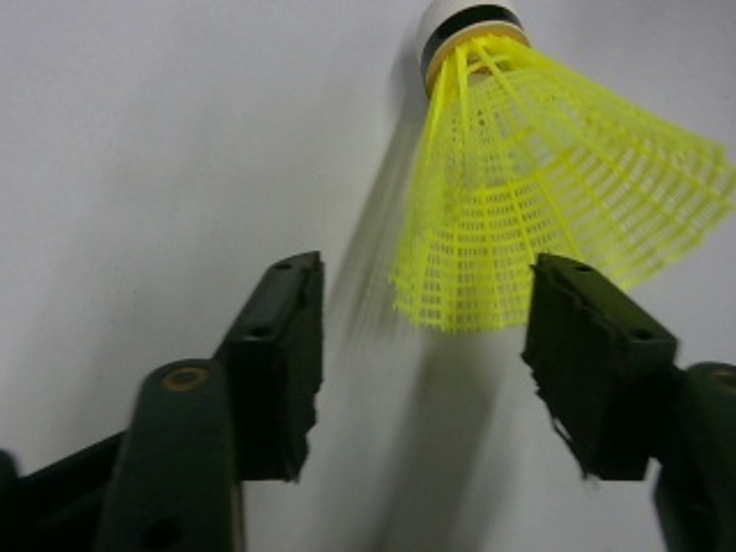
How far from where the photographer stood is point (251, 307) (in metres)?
0.08

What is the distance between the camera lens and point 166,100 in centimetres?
13.7

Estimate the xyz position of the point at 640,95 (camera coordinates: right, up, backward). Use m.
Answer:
(0.079, 0.052, -0.141)

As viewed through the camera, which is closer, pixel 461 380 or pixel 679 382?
pixel 679 382

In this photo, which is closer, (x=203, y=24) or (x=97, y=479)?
(x=97, y=479)

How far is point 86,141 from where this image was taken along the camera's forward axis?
13.4cm

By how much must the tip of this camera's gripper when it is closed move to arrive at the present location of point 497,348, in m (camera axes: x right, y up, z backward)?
(0.020, -0.011, -0.012)

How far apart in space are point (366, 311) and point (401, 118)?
55 mm

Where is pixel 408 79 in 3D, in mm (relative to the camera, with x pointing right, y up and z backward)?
(11, 55, -140)

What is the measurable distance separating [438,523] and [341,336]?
0.162ft

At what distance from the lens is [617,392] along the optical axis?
70 millimetres

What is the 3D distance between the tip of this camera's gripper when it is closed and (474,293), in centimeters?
1.9

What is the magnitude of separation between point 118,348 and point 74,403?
0.02 metres

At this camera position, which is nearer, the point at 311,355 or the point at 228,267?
the point at 311,355

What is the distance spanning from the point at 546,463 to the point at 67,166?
143 mm

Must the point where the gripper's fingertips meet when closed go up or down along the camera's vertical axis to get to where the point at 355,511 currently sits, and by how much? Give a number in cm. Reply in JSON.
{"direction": "down", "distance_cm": 4.8}

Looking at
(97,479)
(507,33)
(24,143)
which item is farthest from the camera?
(24,143)

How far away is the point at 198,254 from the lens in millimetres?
128

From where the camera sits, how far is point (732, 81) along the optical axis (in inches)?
5.63

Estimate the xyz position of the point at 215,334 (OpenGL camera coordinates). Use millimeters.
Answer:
(-38, -14, -124)

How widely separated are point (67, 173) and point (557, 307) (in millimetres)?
125

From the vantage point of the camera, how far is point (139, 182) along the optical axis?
13.2cm

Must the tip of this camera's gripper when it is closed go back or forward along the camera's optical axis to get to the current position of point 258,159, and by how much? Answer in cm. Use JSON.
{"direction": "forward", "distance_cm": 2.1}

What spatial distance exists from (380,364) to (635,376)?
65 mm

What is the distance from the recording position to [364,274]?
0.13m

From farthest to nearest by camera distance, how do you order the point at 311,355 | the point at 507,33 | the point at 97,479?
the point at 507,33, the point at 311,355, the point at 97,479

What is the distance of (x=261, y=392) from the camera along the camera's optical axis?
73 millimetres
